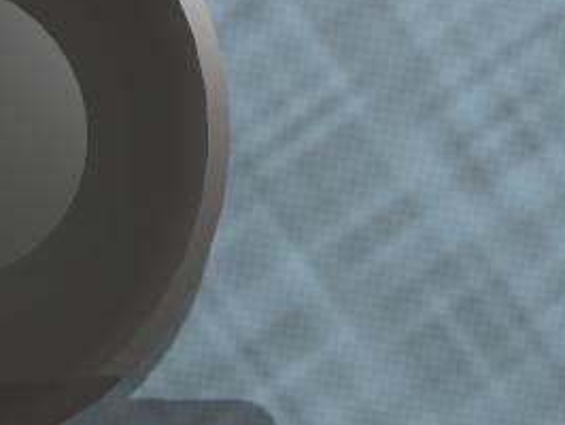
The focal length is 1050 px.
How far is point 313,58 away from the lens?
17.5 cm

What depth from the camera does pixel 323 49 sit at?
0.575ft

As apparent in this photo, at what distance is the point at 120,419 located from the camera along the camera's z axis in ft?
0.582

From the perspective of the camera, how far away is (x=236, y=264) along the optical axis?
0.580 feet

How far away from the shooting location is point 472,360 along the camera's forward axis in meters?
0.181
